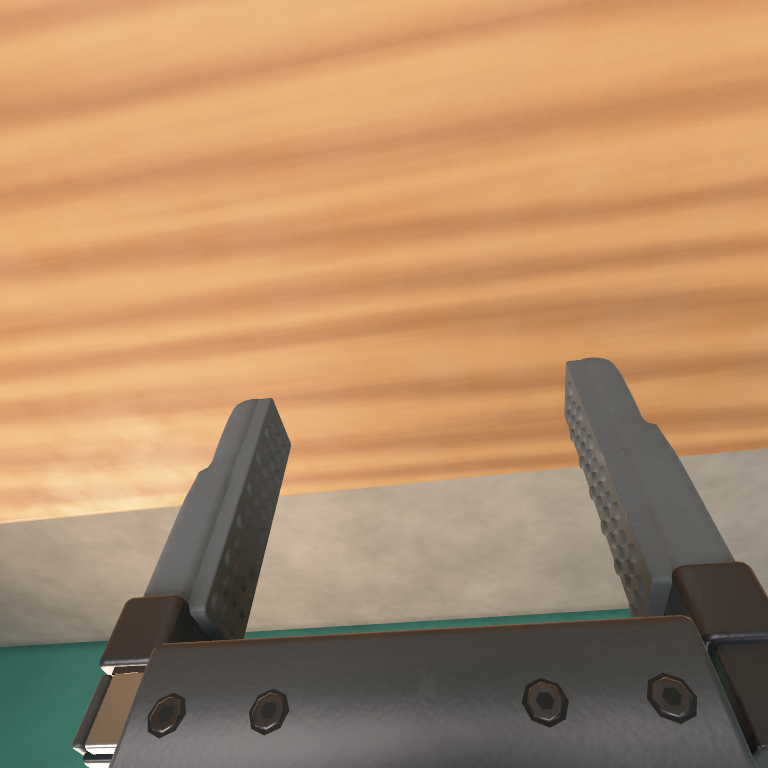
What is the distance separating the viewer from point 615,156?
10.54 inches

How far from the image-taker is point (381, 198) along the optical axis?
0.935ft

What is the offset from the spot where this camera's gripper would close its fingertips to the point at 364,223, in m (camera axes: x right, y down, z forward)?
(-0.019, -0.094, 0.164)

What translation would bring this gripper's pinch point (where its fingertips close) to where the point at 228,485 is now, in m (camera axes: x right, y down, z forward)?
(-0.040, 0.015, -0.022)

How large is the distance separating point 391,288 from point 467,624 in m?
1.92

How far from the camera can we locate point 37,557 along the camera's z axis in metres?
1.83

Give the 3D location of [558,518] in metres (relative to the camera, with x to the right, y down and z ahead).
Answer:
(0.526, 0.405, 1.602)

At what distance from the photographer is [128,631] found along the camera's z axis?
3.24 inches

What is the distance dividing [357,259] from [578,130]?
5.16 inches

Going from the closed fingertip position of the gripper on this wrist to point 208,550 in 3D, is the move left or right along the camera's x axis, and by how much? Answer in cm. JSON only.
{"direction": "left", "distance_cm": 4.0}

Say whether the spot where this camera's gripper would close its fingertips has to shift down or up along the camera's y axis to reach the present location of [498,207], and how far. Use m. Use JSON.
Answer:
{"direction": "up", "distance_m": 0.100}

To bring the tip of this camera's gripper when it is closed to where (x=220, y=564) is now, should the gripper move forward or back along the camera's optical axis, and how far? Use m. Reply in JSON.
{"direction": "back", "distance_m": 0.036}

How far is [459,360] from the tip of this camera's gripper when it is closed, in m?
0.22

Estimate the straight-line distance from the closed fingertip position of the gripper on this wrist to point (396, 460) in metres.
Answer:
0.28

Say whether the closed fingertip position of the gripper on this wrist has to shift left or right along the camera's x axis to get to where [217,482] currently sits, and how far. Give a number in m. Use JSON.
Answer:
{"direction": "left", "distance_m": 0.042}

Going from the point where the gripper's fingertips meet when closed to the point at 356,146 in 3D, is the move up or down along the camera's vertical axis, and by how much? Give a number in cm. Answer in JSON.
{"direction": "up", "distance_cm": 12.5}

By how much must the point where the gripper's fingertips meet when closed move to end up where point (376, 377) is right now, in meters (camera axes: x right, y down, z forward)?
(-0.013, -0.010, 0.230)

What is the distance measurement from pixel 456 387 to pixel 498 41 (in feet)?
0.65

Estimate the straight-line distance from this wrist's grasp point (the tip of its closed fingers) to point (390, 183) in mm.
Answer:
186

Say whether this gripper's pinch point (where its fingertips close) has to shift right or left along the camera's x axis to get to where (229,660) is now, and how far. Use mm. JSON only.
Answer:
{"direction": "left", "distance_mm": 28}
